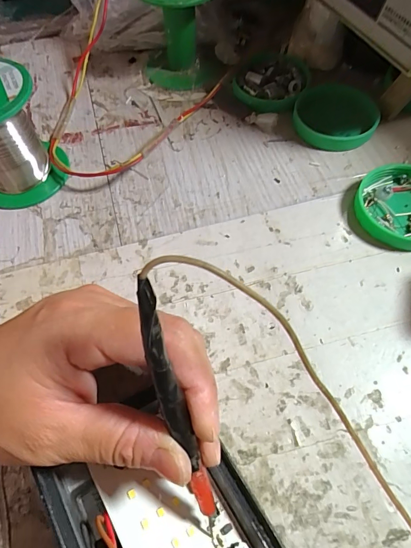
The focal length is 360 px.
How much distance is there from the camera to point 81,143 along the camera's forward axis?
0.29m

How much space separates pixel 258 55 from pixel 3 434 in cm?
34.6

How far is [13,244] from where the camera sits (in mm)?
246

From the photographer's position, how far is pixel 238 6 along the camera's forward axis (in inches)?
15.13

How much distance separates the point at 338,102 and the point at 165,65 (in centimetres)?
15.7

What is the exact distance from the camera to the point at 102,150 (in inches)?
11.36

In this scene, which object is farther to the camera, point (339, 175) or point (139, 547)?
point (339, 175)

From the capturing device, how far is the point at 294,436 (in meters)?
0.18

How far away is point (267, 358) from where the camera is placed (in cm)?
20.4

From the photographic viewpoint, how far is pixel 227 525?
0.527 feet

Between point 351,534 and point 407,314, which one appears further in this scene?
point 407,314

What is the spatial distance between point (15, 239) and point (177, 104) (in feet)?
0.58

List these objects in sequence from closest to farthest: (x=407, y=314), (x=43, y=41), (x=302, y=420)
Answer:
(x=302, y=420) < (x=407, y=314) < (x=43, y=41)

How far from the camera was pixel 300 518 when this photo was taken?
16.7 cm

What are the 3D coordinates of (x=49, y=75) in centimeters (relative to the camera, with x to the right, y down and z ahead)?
(-15.0, -19.0, 34.5)

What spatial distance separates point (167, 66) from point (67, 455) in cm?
32.4

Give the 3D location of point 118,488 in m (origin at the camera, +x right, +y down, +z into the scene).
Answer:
(-0.039, 0.095, 0.160)

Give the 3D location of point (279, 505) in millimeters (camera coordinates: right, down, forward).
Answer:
(35, 109, 170)

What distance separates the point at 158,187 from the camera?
0.894 feet

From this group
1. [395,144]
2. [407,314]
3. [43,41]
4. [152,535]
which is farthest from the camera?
[43,41]

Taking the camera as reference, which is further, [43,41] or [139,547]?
[43,41]

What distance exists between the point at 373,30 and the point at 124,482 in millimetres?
300

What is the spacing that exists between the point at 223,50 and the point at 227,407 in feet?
1.02
